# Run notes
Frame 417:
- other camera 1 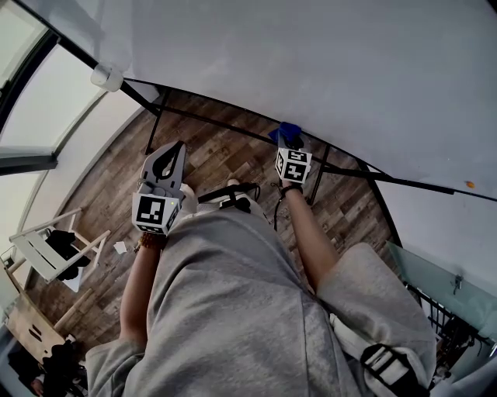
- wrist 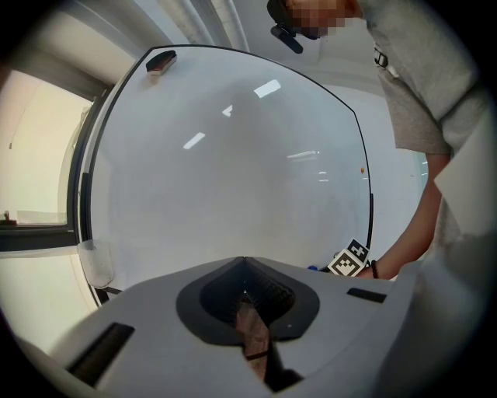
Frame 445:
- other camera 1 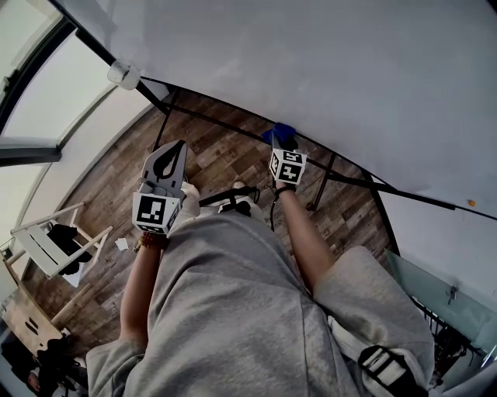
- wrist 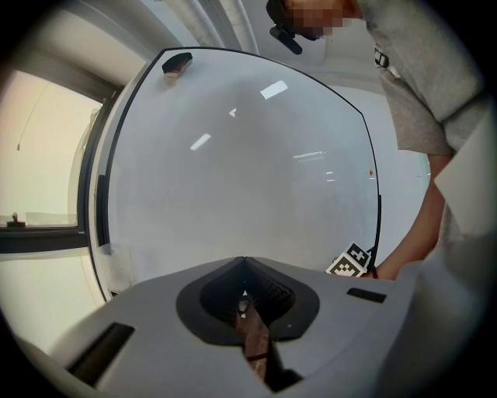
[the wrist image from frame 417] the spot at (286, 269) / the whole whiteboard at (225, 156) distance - 25.8 cm.
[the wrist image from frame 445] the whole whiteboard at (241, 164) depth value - 27.8 cm.
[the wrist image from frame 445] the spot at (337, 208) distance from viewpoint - 36.2 cm.
